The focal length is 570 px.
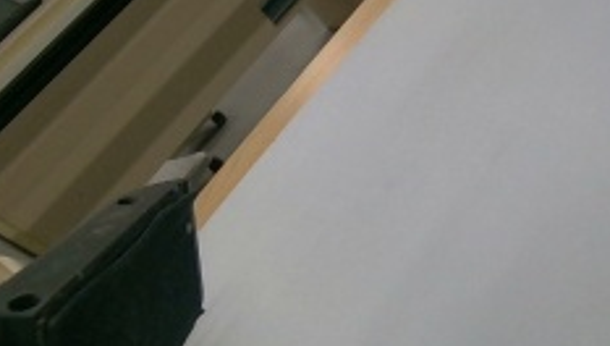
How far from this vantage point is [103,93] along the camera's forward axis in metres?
1.41

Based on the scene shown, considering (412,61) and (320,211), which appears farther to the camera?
(412,61)

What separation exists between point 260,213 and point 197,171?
1609mm

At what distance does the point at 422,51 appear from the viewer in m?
0.41

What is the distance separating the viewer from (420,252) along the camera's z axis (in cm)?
28.2

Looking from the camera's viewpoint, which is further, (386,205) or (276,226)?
(276,226)

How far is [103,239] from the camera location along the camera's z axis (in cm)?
7.8

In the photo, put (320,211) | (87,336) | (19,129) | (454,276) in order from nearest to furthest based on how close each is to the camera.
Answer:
(87,336) < (454,276) < (320,211) < (19,129)

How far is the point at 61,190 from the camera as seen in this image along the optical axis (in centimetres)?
141.0

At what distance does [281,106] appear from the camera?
55.2cm

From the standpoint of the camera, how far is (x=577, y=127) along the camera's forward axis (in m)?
0.26

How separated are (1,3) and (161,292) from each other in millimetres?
2123

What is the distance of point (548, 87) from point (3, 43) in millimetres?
1415

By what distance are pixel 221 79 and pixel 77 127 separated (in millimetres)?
363

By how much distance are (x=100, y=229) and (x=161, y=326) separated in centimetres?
1.7

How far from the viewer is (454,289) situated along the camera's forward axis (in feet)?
0.83

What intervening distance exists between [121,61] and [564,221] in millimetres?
1318

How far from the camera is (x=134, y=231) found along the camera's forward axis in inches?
3.21

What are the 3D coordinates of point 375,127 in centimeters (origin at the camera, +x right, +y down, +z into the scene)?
(4.9, -3.1, 38.3)

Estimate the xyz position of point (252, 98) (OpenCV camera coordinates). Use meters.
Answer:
(-0.193, -0.289, 2.258)

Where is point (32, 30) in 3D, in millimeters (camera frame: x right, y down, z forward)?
(-573, -306, 1310)

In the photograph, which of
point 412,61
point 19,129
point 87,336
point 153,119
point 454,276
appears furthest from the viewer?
point 153,119

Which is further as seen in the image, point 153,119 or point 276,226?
point 153,119
